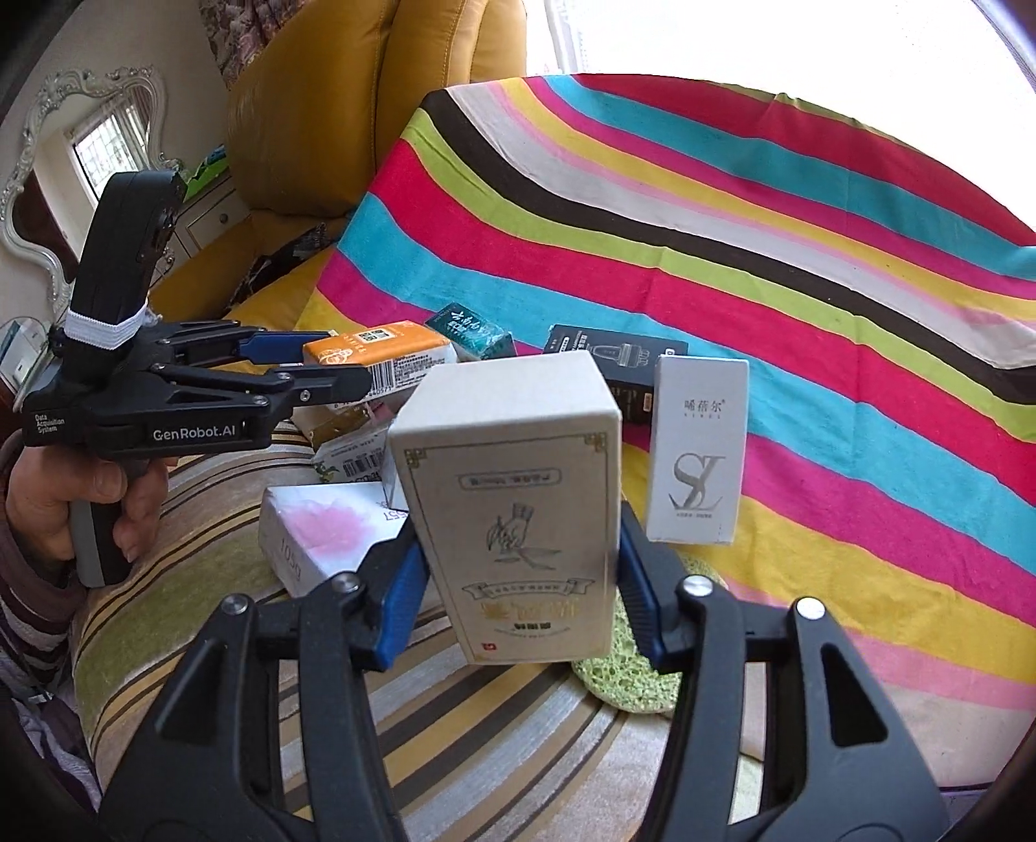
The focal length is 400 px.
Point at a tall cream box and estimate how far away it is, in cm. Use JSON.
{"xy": [505, 451], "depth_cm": 8.4}
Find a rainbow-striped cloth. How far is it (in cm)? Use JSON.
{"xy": [775, 232], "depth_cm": 34.6}
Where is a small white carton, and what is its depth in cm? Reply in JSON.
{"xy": [699, 425], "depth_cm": 16.0}
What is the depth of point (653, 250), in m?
0.345
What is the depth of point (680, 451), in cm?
16.1
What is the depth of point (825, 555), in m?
0.157
